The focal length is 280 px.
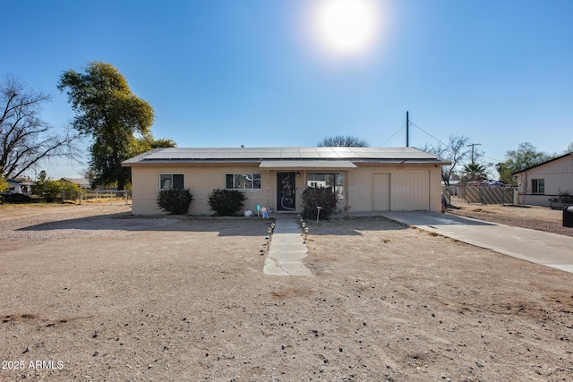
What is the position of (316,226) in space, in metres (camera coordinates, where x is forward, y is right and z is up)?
(10.59, 1.12, -1.33)

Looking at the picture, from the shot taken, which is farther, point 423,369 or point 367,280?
point 367,280

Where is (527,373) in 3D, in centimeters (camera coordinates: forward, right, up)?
(228, 194, -146)

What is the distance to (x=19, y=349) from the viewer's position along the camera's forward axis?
2.61 metres

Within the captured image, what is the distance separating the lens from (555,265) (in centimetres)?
538

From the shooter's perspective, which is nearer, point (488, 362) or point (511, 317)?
point (488, 362)

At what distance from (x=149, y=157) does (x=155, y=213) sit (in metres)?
2.98

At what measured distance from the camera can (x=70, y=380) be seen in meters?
2.19

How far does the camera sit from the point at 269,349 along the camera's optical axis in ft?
8.68

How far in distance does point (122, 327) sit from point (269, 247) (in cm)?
415

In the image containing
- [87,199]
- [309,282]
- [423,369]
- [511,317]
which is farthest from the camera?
[87,199]

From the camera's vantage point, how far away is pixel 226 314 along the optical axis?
3.36m

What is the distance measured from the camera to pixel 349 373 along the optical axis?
2.28m

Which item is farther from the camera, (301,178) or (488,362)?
(301,178)

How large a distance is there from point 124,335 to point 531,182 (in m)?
29.8

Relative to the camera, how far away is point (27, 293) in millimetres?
3979

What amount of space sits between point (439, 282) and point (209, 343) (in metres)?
3.62

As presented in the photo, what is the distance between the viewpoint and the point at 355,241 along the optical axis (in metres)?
7.88

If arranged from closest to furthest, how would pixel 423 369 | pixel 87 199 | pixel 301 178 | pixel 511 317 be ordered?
pixel 423 369, pixel 511 317, pixel 301 178, pixel 87 199

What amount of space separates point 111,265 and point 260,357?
4.36 metres

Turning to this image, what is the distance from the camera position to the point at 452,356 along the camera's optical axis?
252cm

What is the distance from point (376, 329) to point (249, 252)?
13.0ft

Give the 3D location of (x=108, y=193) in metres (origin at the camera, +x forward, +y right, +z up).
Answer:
(29.80, -18.63, -0.28)
